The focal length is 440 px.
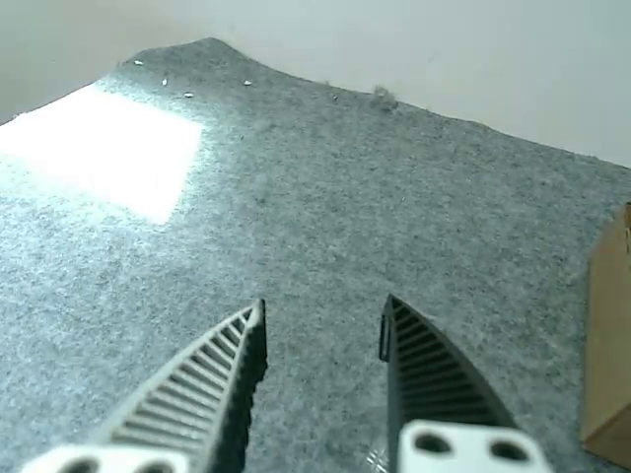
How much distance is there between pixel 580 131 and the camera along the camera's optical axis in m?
0.35

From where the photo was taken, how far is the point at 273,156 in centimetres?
33.4

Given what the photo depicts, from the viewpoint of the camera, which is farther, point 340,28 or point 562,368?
point 340,28

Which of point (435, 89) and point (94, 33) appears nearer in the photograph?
point (435, 89)

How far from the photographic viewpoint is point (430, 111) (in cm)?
38.8

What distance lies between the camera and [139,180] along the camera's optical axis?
0.31m

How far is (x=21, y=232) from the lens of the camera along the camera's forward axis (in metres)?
0.27

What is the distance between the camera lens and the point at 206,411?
87 millimetres

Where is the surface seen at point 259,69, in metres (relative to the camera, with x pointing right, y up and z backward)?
(-0.053, 0.165, -0.431)

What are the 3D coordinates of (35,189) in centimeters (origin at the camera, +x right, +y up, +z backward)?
(-18.6, 3.4, -29.9)

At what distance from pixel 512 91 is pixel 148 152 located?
28.9 cm

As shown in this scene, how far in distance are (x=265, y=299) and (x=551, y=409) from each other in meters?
0.15

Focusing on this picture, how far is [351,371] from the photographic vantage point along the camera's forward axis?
0.719 feet

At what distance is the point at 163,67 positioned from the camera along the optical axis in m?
0.42

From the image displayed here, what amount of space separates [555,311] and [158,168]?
0.27 metres

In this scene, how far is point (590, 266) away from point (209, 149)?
0.27 meters

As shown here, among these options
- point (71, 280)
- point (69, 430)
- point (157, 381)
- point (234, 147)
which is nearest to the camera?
point (157, 381)

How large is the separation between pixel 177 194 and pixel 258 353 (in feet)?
0.68

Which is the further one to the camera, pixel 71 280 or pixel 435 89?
pixel 435 89

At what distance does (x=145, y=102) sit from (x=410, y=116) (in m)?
0.23

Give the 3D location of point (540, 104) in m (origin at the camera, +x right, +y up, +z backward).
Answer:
(0.181, 0.108, -0.356)

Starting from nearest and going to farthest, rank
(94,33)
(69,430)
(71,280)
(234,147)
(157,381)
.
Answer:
(157,381) → (69,430) → (71,280) → (234,147) → (94,33)

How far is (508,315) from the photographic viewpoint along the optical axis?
0.24 m
